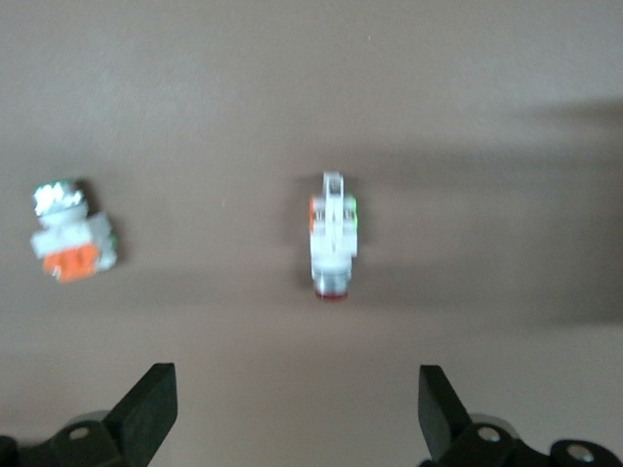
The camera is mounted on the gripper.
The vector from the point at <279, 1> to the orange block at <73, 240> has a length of 0.204 m.
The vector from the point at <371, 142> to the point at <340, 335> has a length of 0.149 m.
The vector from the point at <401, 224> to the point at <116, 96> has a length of 0.214 m.
